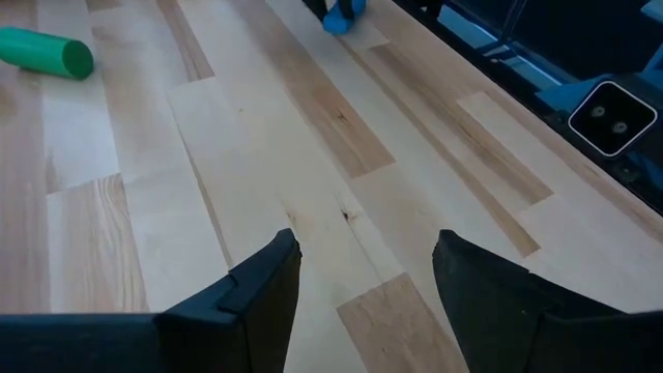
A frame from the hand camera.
### Need the closer of the spot at pixel (612, 174) and the spot at pixel (308, 67) to the camera.
Options: the spot at pixel (612, 174) | the spot at pixel (308, 67)
the spot at pixel (612, 174)

### Find the distance between the spot at pixel (70, 262) and the camera.
Options: 0.400 m | 0.040 m | 0.086 m | 0.186 m
0.186 m

### How far off is the spot at pixel (496, 339) from whoever took this picture?
Options: 0.109 m | 0.072 m
0.072 m

### Out of the spot at pixel (515, 315) and the spot at pixel (22, 109), which one is the farther away?
Options: the spot at pixel (22, 109) | the spot at pixel (515, 315)
the spot at pixel (22, 109)

### What distance separates the spot at pixel (612, 174) from the spot at pixel (515, 315)?
Options: 0.169 m | 0.256 m | 0.074 m | 0.111 m
0.256 m

